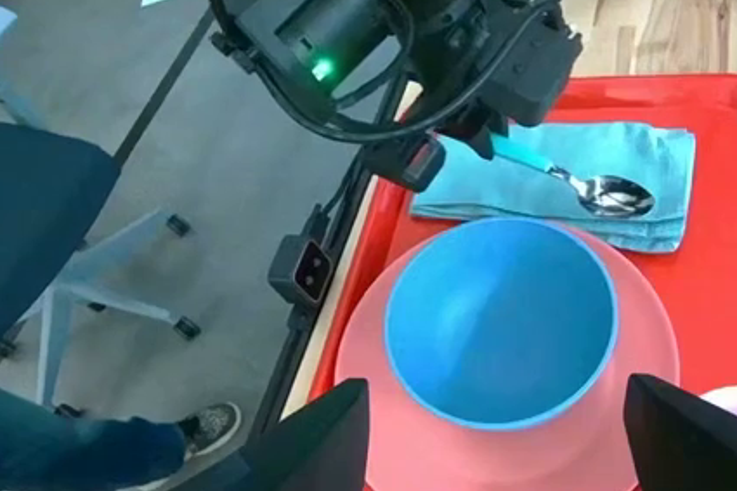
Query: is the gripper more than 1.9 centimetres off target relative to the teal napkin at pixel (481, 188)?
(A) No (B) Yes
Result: B
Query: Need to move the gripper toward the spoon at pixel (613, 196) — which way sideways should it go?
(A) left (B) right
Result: B
